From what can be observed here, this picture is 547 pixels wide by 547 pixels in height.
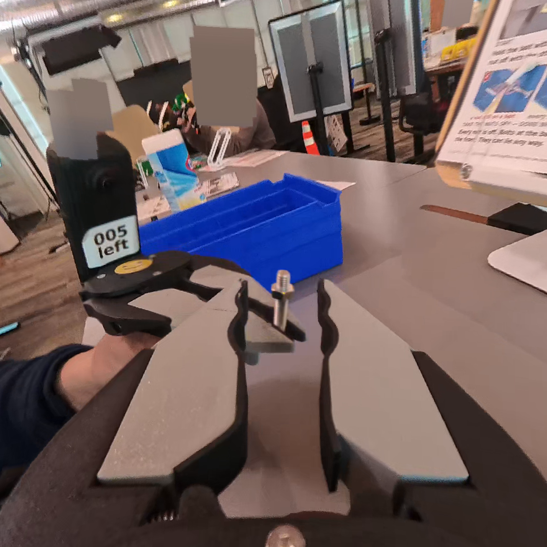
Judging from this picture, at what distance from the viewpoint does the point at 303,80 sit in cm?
131.0

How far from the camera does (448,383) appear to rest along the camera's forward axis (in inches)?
3.11

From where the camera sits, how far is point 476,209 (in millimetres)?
524

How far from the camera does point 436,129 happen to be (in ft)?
8.97

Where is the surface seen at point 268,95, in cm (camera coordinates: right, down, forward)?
(-1.8, -108.8, 226.8)

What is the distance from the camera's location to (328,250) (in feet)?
1.54

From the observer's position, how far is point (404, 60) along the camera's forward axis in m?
0.97

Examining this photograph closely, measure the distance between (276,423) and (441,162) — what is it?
31.5 centimetres

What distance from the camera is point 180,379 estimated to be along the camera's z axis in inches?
3.23

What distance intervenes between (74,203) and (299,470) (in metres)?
0.23

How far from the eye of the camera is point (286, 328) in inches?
6.52

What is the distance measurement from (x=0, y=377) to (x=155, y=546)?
1.225 ft

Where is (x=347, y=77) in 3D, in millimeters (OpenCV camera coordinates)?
(266, -678, 1277)

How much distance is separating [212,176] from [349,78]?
2.007 feet

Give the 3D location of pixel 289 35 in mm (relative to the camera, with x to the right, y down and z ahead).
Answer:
(60, -788, 1248)

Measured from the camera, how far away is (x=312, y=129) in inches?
140.75

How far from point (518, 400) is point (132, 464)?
10.83 inches
